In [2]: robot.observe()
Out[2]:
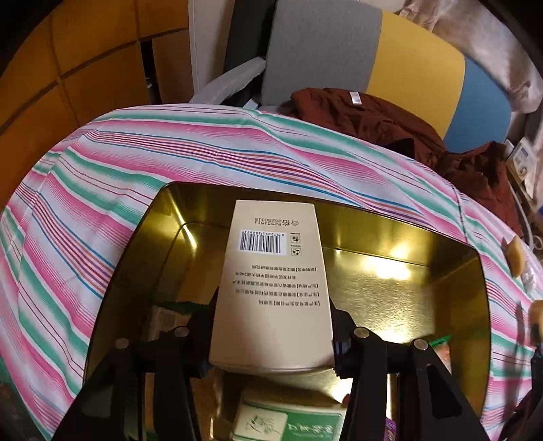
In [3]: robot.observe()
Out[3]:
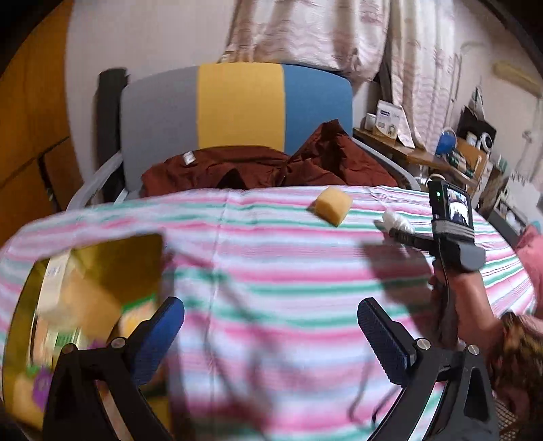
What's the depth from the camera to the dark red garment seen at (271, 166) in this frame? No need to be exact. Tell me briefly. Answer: I'd estimate 85 cm.
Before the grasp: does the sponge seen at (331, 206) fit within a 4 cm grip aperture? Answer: No
